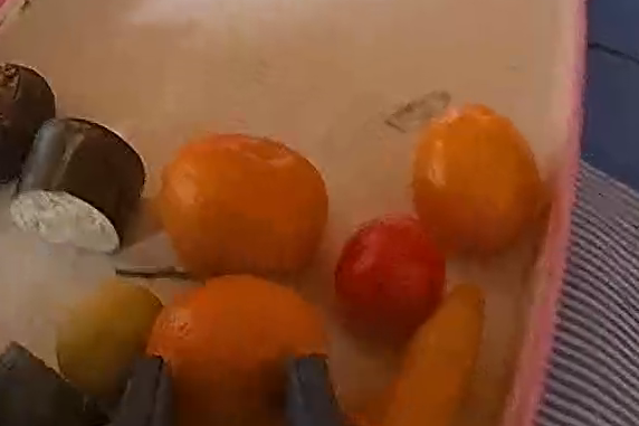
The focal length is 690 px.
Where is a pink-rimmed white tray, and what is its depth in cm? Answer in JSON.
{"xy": [571, 37], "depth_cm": 17.9}
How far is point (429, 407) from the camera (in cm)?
12.7
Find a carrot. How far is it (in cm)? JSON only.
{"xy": [430, 375], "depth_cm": 13.1}
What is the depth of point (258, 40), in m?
0.230
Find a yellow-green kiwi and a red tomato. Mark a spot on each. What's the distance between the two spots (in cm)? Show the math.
Yellow-green kiwi: at (110, 332), depth ≈ 14.3 cm
Red tomato: at (389, 272), depth ≈ 14.3 cm
Difference in the image plane ≈ 6.1 cm
Depth difference = 14.3 - 14.3 = 0.0 cm
Distance = sqrt(difference in the image plane^2 + depth difference^2) = sqrt(6.1^2 + 0.0^2) = 6.1 cm
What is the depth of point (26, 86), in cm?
20.2
